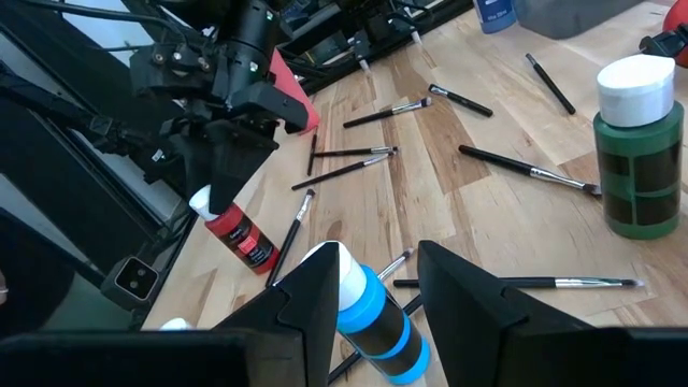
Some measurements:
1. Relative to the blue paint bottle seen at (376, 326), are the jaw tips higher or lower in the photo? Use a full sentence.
The jaw tips are higher in the photo.
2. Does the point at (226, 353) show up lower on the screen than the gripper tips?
Yes.
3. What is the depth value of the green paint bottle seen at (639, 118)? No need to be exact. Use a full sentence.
As far as I can tell, the green paint bottle seen at (639, 118) is 0.16 m from the camera.
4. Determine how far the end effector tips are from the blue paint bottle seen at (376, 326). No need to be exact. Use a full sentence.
The gap between the jaw tips and the blue paint bottle seen at (376, 326) is about 0.08 m.
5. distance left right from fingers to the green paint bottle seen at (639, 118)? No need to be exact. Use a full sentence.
Measured sideways from the fingers, the position of the green paint bottle seen at (639, 118) is 0.12 m to the right.
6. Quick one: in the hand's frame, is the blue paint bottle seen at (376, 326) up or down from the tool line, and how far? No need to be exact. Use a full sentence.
In the gripper's own frame, the vertical correction needed to align with the blue paint bottle seen at (376, 326) is 0.07 m down.
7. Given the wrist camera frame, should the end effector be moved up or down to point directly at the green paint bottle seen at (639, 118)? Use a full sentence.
Judging by the wrist camera, the tool tip reaches alignment with the green paint bottle seen at (639, 118) by moving up.
